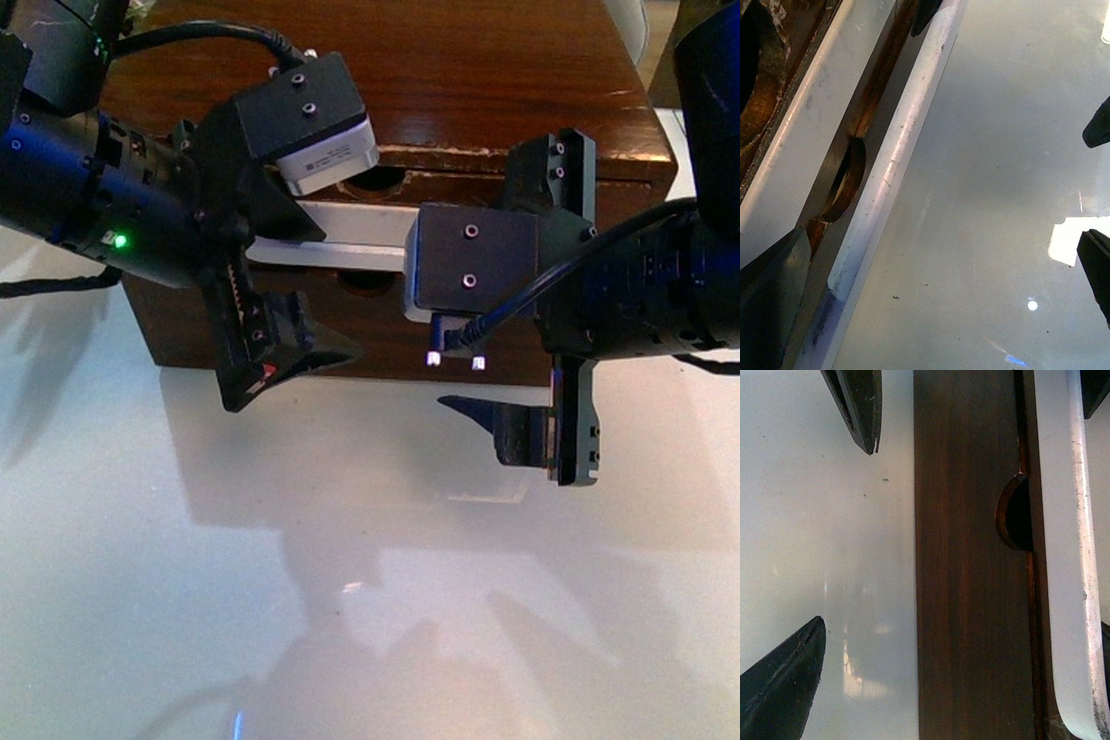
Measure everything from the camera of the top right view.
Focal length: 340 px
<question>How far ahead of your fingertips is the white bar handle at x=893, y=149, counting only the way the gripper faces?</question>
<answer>11 mm</answer>
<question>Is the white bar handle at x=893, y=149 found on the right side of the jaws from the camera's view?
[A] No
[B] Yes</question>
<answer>A</answer>
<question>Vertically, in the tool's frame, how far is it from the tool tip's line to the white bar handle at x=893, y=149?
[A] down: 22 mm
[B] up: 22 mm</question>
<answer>B</answer>
